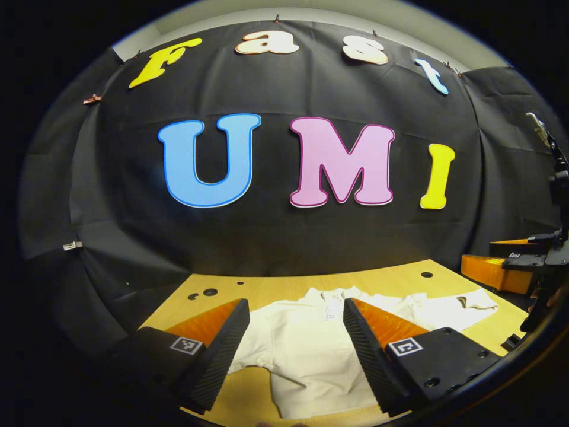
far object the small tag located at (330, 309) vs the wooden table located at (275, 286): the wooden table
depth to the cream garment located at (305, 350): 0.30 m
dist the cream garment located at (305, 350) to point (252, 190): 0.50 m
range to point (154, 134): 0.49 m
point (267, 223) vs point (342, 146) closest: point (342, 146)
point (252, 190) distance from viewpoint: 0.56 m
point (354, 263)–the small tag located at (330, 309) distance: 0.26 m
